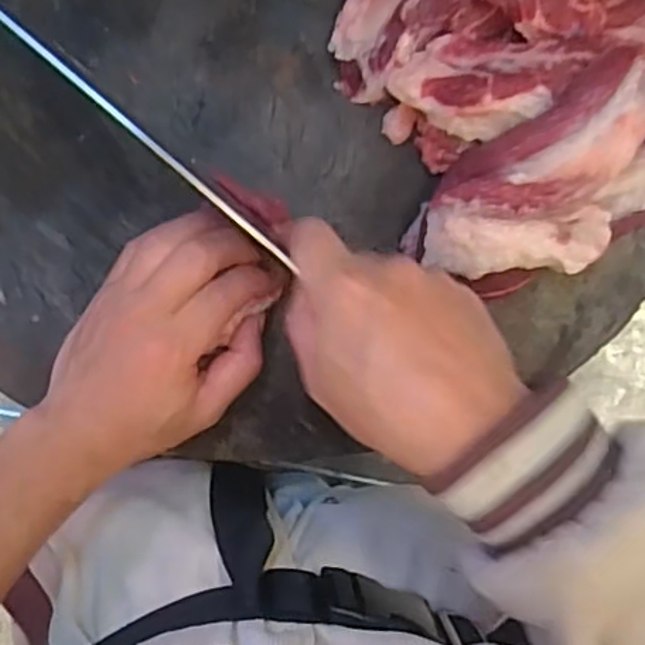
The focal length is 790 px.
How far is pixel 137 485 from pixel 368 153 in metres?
0.233

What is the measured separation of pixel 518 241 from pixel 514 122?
56mm

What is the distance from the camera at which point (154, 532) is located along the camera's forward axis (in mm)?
398

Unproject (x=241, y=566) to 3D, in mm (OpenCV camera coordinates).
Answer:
(-39, 115, 364)

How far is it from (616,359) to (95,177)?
1.169 feet

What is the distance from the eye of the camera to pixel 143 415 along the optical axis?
1.218ft

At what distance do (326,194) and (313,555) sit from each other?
7.42 inches

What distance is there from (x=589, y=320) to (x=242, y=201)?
0.199 metres

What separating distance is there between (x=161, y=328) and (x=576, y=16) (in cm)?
24.0

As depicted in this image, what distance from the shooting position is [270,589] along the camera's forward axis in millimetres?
369

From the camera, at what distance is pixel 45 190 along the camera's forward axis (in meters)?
0.416

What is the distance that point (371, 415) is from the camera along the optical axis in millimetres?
321

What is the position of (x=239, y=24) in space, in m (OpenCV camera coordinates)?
(-0.045, -0.153, 0.418)

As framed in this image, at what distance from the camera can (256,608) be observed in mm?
349

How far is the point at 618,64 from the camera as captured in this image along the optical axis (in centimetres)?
37.6

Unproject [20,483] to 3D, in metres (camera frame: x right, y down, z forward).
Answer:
(-0.144, 0.076, 0.358)

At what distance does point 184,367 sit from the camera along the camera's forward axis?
1.206 feet

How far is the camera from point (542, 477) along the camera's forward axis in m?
0.301
